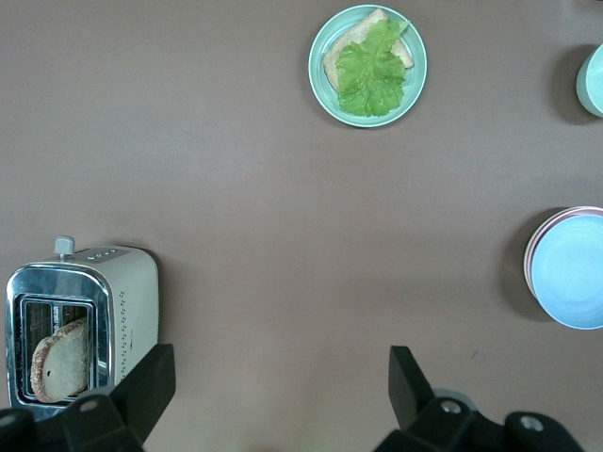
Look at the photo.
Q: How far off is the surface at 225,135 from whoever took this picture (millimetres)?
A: 652 mm
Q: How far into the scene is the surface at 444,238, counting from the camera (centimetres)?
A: 67 cm
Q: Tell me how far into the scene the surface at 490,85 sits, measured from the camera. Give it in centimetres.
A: 64 cm
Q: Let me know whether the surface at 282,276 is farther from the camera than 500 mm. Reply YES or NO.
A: YES
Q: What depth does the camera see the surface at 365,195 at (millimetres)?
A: 661 mm
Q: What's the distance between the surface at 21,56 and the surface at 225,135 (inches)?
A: 15 in
